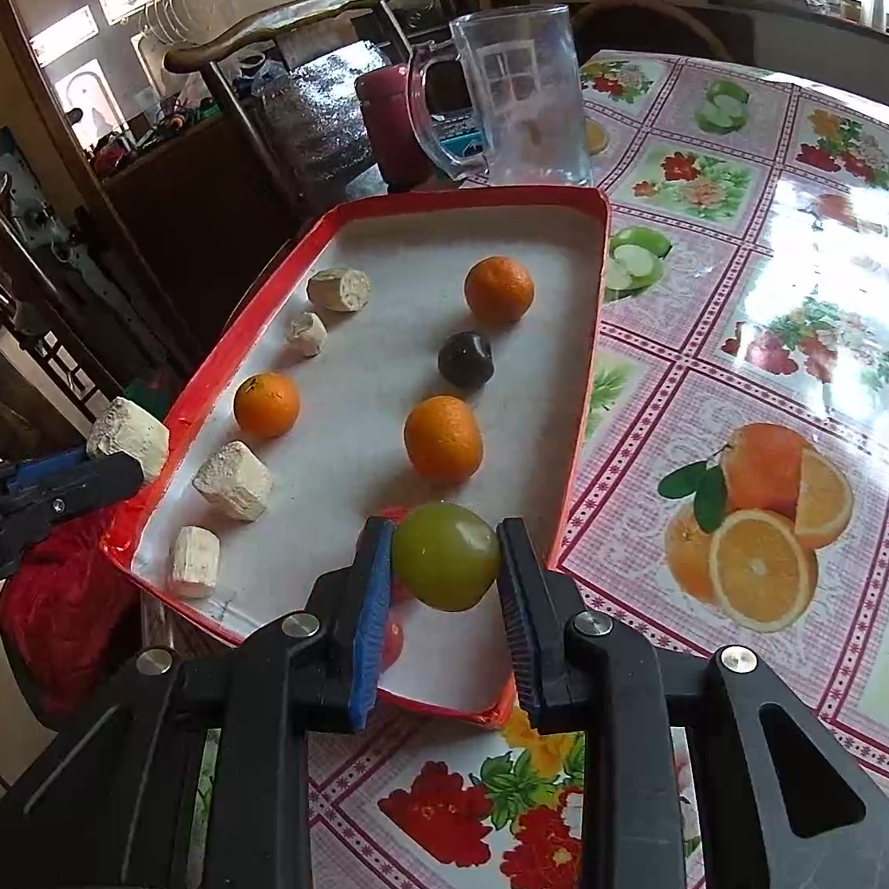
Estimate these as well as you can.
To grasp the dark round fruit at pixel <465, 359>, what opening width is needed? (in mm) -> 27
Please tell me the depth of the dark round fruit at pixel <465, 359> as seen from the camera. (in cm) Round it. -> 22
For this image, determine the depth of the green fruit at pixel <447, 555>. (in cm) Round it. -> 11
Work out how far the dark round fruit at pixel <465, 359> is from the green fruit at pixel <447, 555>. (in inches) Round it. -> 5
